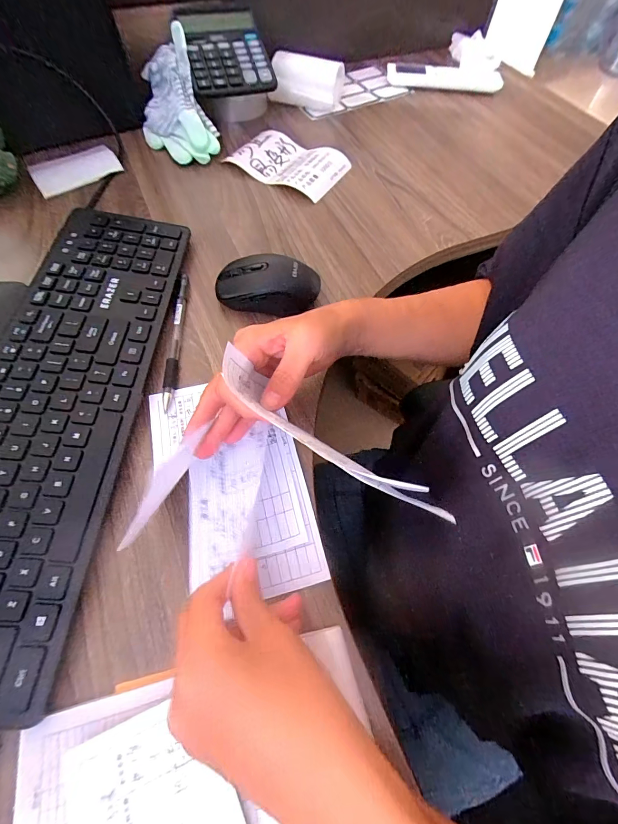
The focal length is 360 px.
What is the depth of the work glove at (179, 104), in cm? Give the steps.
Opposite edges: (171, 22), (217, 155)
Actual span parallel to the image plane ≈ 19.5 cm
Span in the image = sqrt((217 - 171)^2 + (155 - 22)^2) = 141 px
Distance from the camera = focal length * actual span / span in the image = 360 * 19.5 / 141 = 49.8 cm
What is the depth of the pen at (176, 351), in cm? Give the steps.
Opposite edges: (187, 274), (165, 413)
Actual span parallel to the image plane ≈ 13.3 cm
Span in the image = sqrt((187 - 165)^2 + (413 - 274)^2) = 141 px
Distance from the camera = focal length * actual span / span in the image = 360 * 13.3 / 141 = 34.0 cm
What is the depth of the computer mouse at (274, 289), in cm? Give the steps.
Opposite edges: (217, 276), (320, 292)
Actual span parallel to the image plane ≈ 10.3 cm
Span in the image = sqrt((320 - 217)^2 + (292 - 276)^2) = 104 px
Distance from the camera = focal length * actual span / span in the image = 360 * 10.3 / 104 = 35.7 cm
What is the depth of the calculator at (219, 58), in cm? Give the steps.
Opposite edges: (175, 14), (273, 90)
Actual span parallel to the image plane ≈ 17.6 cm
Span in the image = sqrt((273 - 175)^2 + (90 - 14)^2) = 124 px
Distance from the camera = focal length * actual span / span in the image = 360 * 17.6 / 124 = 51.1 cm
